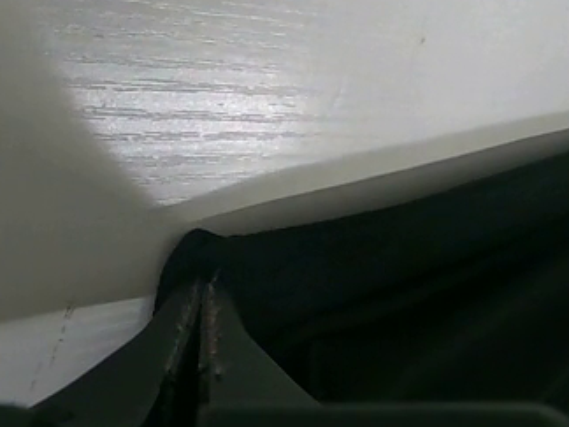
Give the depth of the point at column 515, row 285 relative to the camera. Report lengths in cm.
22.2 centimeters.
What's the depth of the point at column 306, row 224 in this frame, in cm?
16.3 centimeters.
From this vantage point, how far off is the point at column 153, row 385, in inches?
3.4 inches.
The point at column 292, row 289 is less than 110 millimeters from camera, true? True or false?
False.
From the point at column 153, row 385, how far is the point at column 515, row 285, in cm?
16.3 centimeters.
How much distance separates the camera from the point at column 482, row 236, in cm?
20.6 centimeters.
